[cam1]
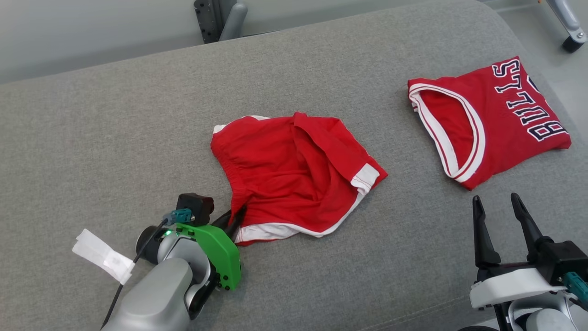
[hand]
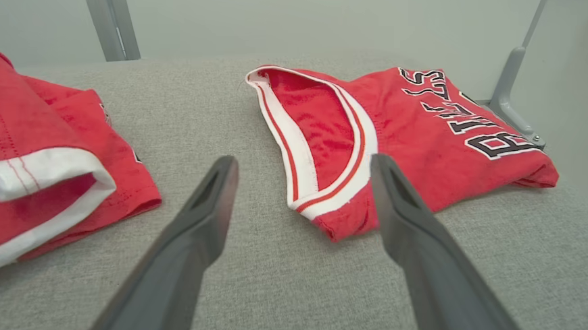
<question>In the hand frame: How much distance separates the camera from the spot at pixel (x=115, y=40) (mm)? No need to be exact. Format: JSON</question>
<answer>{"answer_mm": 682}</answer>
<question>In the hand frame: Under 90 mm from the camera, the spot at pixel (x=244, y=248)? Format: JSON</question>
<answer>{"answer": false}</answer>
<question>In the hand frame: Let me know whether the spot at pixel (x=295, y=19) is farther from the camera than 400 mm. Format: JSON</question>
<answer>{"answer": true}</answer>
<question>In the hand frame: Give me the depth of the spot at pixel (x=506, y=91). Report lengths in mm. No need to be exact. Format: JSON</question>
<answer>{"answer_mm": 939}</answer>
